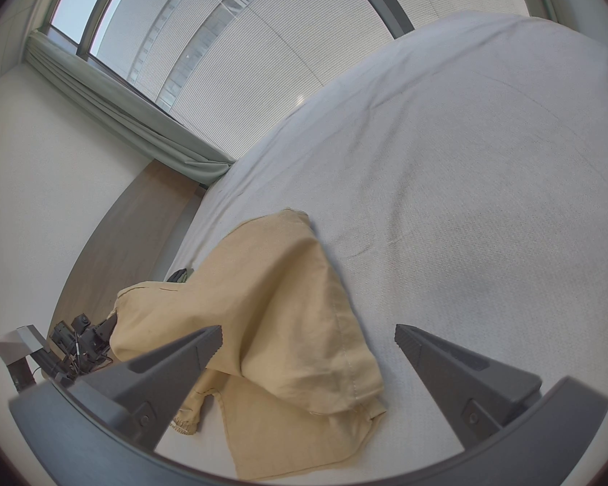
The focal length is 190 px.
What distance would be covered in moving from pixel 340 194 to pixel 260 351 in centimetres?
20.4

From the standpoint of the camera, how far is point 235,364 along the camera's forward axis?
15.1 cm

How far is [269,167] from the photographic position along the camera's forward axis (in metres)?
0.526

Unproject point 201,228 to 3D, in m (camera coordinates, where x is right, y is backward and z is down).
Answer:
(-0.442, -0.751, -0.058)

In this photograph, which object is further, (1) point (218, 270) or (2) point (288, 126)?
(2) point (288, 126)

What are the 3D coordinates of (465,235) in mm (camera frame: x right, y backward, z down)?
(124, -115, -5)

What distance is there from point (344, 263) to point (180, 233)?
122.9 centimetres

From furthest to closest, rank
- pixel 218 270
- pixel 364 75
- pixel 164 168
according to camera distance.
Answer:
pixel 164 168
pixel 364 75
pixel 218 270

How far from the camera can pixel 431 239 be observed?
0.135 meters

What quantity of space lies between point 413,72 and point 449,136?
0.923 feet

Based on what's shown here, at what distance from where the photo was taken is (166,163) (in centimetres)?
101.2

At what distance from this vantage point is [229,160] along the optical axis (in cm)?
115.9

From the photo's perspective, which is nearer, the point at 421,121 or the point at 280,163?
the point at 421,121

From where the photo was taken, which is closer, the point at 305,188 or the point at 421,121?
the point at 421,121

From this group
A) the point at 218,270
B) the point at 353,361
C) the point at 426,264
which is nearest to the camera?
the point at 353,361

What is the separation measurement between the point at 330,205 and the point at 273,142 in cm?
58.2

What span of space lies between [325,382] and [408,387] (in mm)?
57

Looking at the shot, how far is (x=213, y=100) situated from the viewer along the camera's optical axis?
35.30 inches

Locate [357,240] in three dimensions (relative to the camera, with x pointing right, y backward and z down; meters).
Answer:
(0.055, -0.189, -0.002)

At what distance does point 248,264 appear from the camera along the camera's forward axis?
0.172m

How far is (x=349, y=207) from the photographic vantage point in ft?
0.724

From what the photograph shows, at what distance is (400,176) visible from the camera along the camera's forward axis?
187 mm

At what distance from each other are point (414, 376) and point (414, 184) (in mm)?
170
